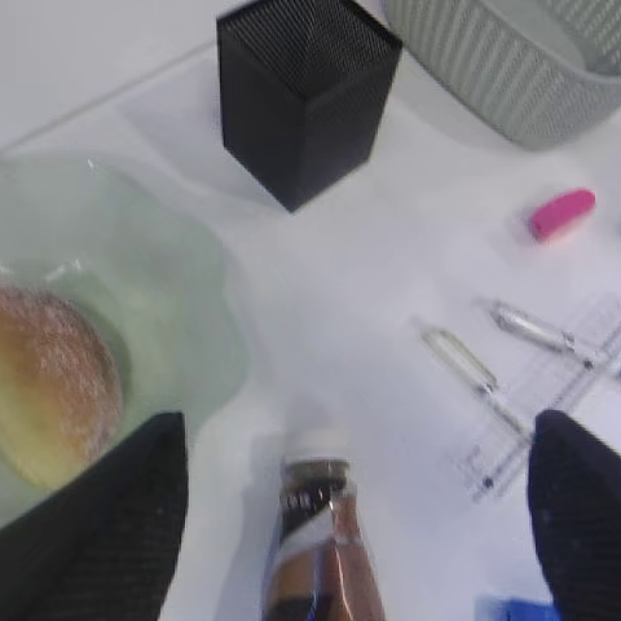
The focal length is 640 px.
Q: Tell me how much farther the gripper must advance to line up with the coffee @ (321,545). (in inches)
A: 5.0 in from the fingertips.
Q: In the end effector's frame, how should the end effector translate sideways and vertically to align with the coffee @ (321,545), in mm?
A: It's 15 mm to the left and 139 mm down in the gripper's frame.
